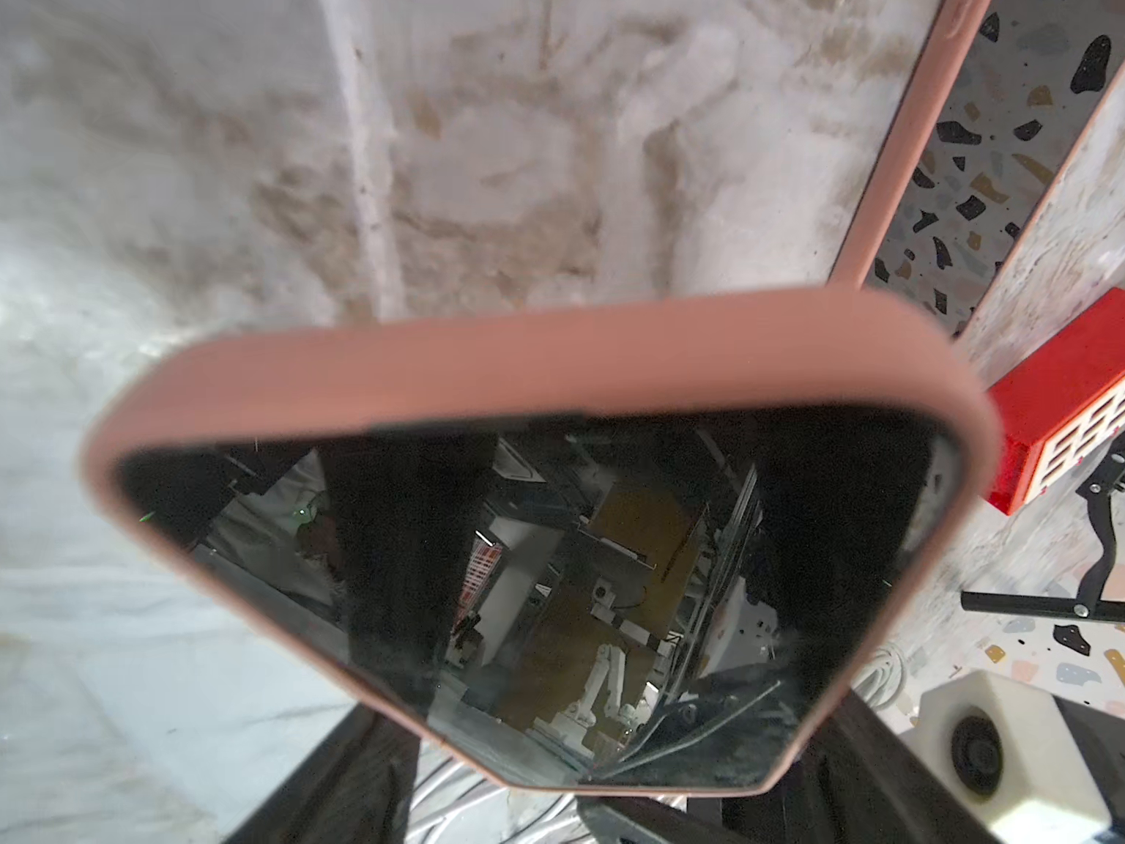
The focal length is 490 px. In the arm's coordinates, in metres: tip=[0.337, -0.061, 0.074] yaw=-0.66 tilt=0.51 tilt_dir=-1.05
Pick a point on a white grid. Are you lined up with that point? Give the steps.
White grid: pixel (1112, 409)
Going straight down, the gripper lands at: (508, 487)
Gap right in the image ≈ 0.290 m
Gap up in the image ≈ -0.046 m, ignoring height (the point only appears above the landing spot because of the viewpoint)
Image right, in the arm's axes = (cos(yaw), sin(yaw)) = (cos(-0.66), sin(-0.66)) = (0.790, -0.613)
Image up, in the arm's axes = (-sin(yaw), cos(yaw)) = (0.613, 0.790)
Move = gap right * image right + gap up * image up = 0.290 * (0.790, -0.613) + (-0.046) * (0.613, 0.790) = (0.201, -0.214) m
Target = tip + move = (0.337, -0.061) + (0.201, -0.214) = (0.538, -0.275) m
Length of the move = sqrt(0.201^2 + (-0.214)^2) = 0.294 m
Lined up (within 0.02 m)? 0.294 >= 0.02, so no
